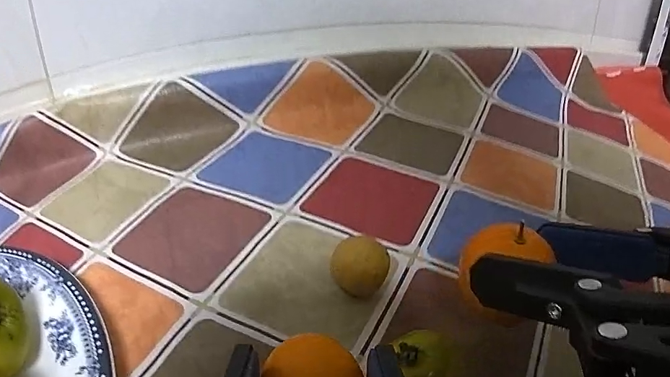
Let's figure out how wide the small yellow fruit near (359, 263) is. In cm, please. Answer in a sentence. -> The width of the small yellow fruit near (359, 263) is 2.7 centimetres.
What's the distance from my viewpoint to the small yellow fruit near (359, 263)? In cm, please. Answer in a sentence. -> From where the picture was taken, the small yellow fruit near (359, 263) is about 19.8 centimetres away.
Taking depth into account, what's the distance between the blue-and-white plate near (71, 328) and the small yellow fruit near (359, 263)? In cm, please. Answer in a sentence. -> The segment joining the blue-and-white plate near (71, 328) and the small yellow fruit near (359, 263) has a length of 13.6 centimetres.
